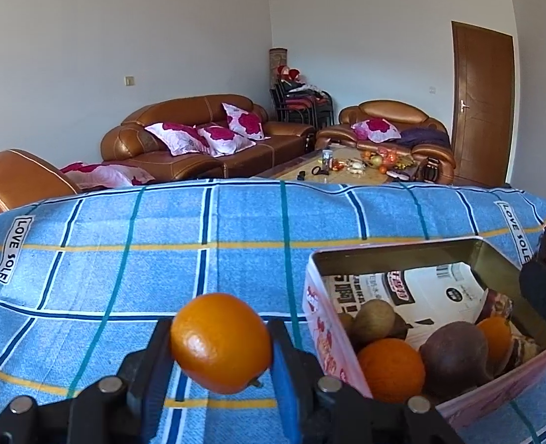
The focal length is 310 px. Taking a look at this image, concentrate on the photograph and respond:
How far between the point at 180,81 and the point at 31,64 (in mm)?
1524

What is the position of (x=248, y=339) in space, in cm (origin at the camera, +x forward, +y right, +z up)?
(9.4, -0.7, -3.8)

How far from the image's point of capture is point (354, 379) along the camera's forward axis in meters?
0.13

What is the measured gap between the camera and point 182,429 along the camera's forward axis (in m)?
0.14

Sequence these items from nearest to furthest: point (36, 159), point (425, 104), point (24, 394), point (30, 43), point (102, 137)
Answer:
point (24, 394)
point (36, 159)
point (30, 43)
point (102, 137)
point (425, 104)

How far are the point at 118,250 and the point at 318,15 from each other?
4518mm

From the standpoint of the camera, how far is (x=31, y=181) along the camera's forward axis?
2.616 feet

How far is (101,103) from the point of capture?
6.745ft

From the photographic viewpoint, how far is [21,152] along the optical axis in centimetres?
87.8

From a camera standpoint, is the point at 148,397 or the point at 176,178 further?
the point at 176,178

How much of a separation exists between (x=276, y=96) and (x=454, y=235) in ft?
12.71

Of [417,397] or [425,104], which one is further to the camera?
[425,104]

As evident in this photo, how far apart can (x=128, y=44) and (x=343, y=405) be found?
2894 mm

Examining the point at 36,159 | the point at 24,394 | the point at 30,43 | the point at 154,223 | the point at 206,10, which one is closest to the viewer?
the point at 24,394

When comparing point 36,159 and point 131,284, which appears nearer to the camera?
point 131,284

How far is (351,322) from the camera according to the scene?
0.18 meters

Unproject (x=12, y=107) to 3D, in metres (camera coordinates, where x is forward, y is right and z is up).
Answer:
(1.408, -1.722, 0.864)

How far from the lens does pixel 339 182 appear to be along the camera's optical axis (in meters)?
1.53

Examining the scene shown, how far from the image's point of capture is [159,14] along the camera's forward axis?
2.30 metres

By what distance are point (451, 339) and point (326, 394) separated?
0.12m

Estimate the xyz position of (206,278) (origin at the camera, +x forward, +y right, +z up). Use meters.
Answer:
(0.259, -0.058, -0.050)

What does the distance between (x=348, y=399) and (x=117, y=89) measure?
8.947 ft

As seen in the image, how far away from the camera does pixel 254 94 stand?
12.461ft
